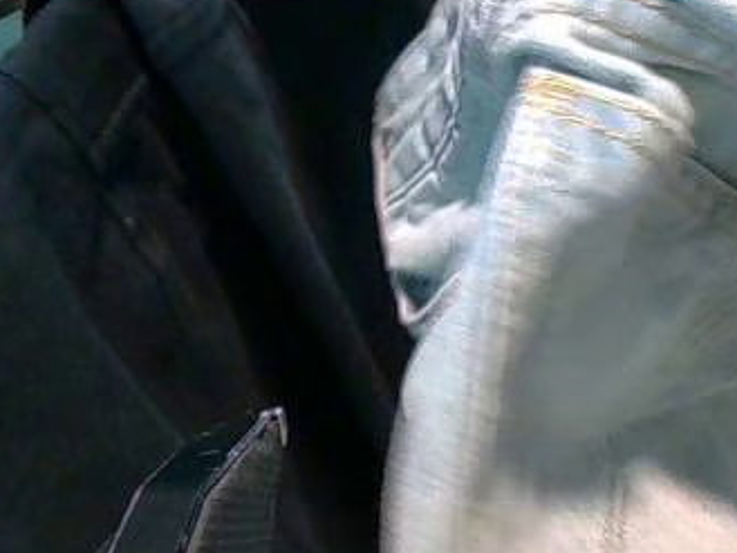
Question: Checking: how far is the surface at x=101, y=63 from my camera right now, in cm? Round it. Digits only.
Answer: 21

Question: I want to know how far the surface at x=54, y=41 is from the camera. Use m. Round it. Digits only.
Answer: 0.20

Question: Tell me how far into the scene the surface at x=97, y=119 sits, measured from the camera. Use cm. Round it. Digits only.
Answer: 21

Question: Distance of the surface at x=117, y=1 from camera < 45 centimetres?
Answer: yes

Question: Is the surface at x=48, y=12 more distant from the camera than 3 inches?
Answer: yes

